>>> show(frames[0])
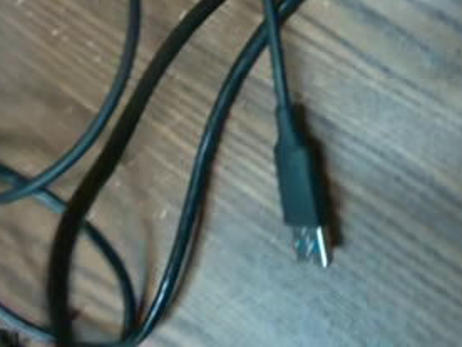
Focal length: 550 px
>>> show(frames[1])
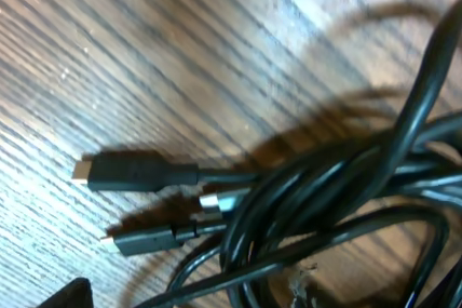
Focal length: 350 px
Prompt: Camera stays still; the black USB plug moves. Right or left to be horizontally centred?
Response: Right.

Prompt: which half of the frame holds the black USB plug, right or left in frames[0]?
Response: Right.

